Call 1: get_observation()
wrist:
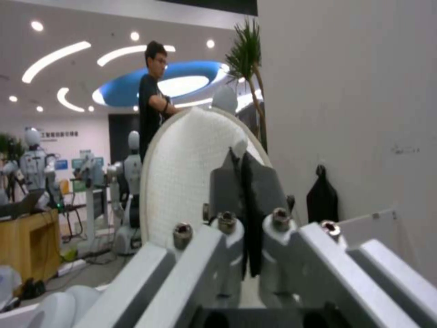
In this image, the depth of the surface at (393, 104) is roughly 116 cm.
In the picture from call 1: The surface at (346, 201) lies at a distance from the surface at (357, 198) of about 8 cm.
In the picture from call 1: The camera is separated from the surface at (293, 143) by 193 cm.
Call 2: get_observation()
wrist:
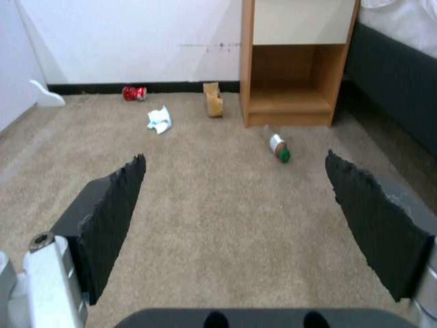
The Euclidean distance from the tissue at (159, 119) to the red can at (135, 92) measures 26 cm.
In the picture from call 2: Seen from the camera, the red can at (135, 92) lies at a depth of 116 cm.
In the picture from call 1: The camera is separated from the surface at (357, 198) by 139 cm.
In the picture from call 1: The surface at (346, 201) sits 146 cm from the camera.
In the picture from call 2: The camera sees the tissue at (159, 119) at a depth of 101 cm.
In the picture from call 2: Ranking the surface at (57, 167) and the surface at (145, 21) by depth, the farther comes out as the surface at (145, 21).
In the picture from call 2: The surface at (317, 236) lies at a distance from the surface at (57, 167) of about 92 cm.
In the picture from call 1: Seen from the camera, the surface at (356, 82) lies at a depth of 134 cm.
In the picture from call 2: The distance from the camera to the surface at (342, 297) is 51 cm.
